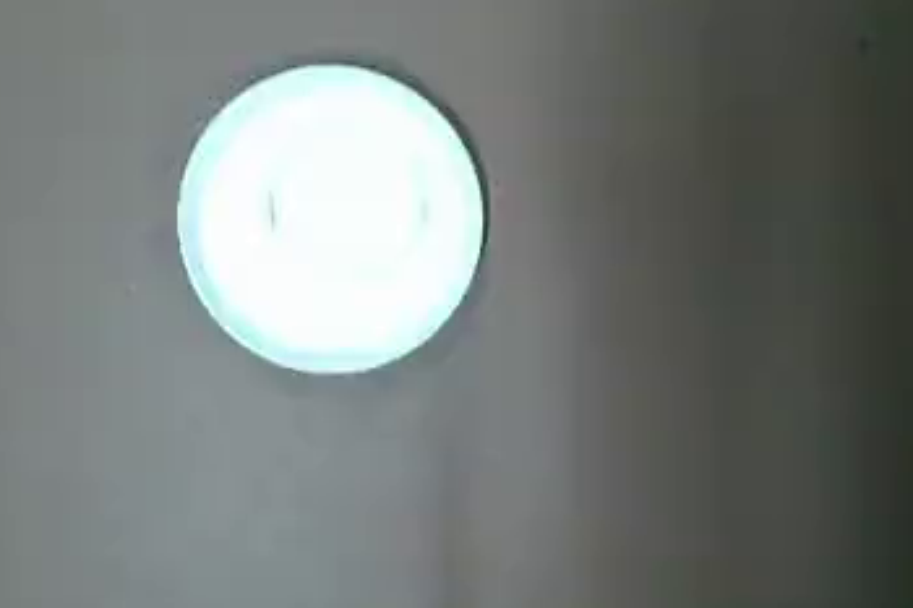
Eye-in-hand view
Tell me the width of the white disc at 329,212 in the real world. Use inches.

7.4 in

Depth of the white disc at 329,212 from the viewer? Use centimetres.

62.9 cm

